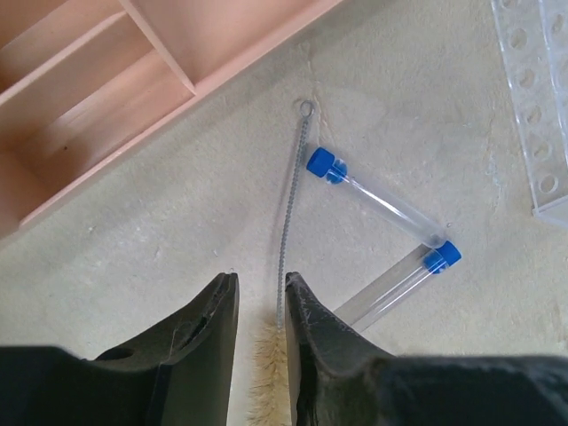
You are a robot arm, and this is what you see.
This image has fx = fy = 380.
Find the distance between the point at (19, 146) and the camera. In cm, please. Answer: Somewhere near 15.8 centimetres.
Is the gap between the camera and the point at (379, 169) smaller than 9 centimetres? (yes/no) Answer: no
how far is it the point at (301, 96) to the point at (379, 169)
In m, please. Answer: Approximately 0.054 metres.
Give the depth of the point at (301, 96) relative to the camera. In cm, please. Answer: About 18.0 centimetres from the camera.
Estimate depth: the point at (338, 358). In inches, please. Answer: Maybe 2.7 inches.
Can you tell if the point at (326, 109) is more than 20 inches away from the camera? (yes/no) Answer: no
